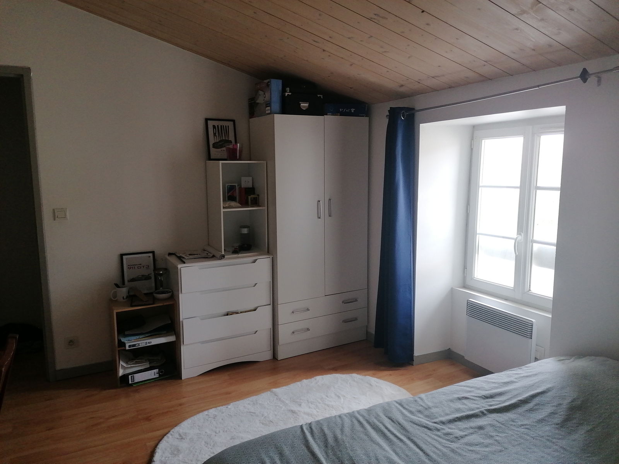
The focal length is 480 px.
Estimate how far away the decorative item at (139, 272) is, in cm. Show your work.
Edges: (143, 251), (143, 293)
Physical size ≈ 30.2 cm
Apparent size = 293 - 251 = 42 px
Depth = focal length * physical size / apparent size = 480 * 30.2 / 42 = 345.1 cm
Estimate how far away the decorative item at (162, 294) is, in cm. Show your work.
Edges: (153, 295), (172, 294)
Physical size ≈ 14.0 cm
Apparent size = sqrt((172 - 153)^2 + (295 - 294)^2) = 19 px
Depth = focal length * physical size / apparent size = 480 * 14.0 / 19 = 353.7 cm
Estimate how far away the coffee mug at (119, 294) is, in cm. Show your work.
Edges: (110, 294), (128, 294)
Physical size ≈ 12.5 cm
Apparent size = 128 - 110 = 18 px
Depth = focal length * physical size / apparent size = 480 * 12.5 / 18 = 333.3 cm
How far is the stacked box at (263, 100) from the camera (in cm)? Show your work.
Edges: (265, 80), (265, 115)
Physical size ≈ 27.0 cm
Apparent size = 115 - 80 = 35 px
Depth = focal length * physical size / apparent size = 480 * 27.0 / 35 = 370.3 cm
